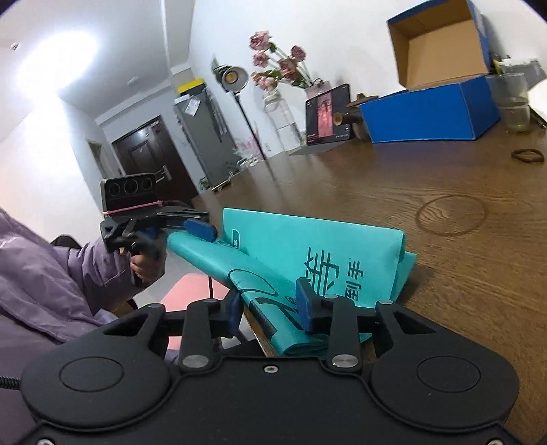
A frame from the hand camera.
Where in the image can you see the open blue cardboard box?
(427, 110)
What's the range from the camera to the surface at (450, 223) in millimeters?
roughly 197 millimetres
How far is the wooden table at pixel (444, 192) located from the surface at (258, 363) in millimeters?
roughly 287 millimetres
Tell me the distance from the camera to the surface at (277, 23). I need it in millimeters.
roughly 1069 millimetres
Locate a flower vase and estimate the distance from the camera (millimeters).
(280, 116), 1068 millimetres
